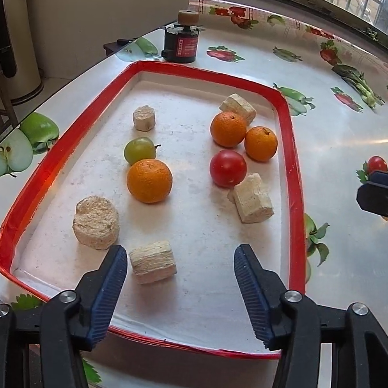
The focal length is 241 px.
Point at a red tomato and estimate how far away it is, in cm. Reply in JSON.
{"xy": [228, 167], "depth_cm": 19.2}
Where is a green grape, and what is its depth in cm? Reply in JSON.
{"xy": [139, 149], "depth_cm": 20.0}
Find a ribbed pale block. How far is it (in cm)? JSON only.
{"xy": [151, 262], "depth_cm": 14.0}
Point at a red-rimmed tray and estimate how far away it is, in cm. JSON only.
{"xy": [293, 181], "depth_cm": 19.7}
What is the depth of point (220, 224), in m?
0.187
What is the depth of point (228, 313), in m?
0.144
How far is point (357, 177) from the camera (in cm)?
24.3
